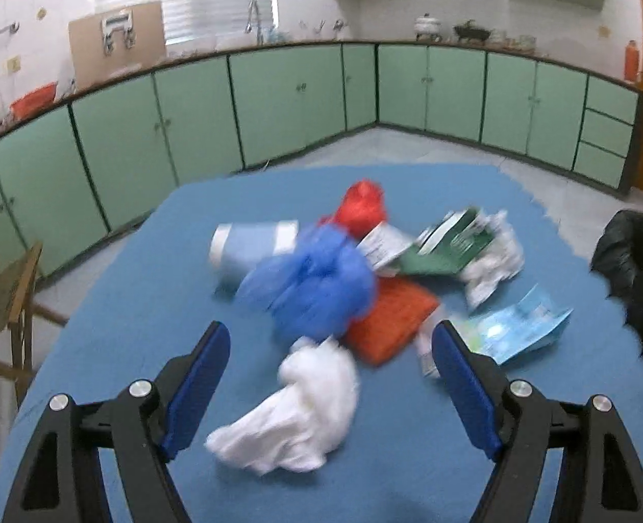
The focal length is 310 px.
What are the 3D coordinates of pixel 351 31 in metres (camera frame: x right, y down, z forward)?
(0.285, -2.284, 2.508)

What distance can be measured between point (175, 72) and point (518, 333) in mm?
1685

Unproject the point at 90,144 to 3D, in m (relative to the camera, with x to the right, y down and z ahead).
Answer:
(-1.083, -0.521, 1.085)

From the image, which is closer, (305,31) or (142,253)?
(142,253)

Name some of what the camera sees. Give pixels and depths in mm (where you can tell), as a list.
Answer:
- white crumpled wad (299,415): 151 mm
- red bag (363,206): 300 mm
- pale blue cup (248,252): 262 mm
- blue mat (136,300): 281 mm
- blue mesh bag (317,280)
- green carton (447,246): 262 mm

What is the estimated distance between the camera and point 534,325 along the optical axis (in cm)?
19.5

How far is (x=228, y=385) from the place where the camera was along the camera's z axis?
0.664 feet

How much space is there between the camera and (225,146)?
65.02 inches

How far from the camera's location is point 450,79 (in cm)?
188.5

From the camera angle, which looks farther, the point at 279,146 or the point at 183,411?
the point at 279,146

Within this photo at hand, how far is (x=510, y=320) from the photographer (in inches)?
8.35

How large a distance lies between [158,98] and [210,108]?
311mm

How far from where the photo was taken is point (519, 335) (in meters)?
0.195

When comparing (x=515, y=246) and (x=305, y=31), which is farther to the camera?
(x=305, y=31)

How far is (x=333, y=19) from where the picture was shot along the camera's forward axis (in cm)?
230.8

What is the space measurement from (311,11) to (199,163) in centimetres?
182.9

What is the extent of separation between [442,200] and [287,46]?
5.841ft

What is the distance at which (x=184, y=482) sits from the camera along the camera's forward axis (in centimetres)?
14.5
